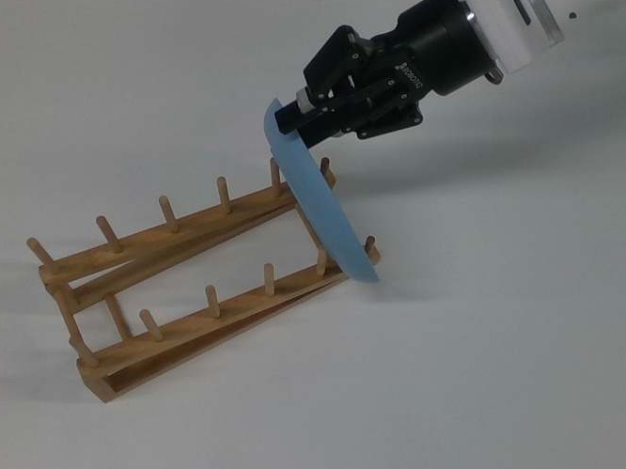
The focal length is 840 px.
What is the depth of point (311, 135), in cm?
70.8
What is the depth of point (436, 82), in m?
0.640
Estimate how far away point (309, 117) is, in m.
0.673
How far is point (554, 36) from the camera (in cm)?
61.5
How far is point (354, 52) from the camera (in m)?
0.621
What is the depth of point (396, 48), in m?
0.636
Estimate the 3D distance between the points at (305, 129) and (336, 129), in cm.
2.9
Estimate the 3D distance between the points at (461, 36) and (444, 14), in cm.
2.2
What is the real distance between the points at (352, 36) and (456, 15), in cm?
7.8
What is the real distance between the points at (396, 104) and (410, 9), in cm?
7.8
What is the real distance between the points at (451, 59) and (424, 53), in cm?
2.1
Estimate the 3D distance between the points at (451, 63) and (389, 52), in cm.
4.8
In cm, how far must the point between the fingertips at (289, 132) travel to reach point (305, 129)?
1.8
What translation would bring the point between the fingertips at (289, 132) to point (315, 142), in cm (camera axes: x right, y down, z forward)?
2.2, 0.8, 0.3
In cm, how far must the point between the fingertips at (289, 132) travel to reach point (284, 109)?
3.0
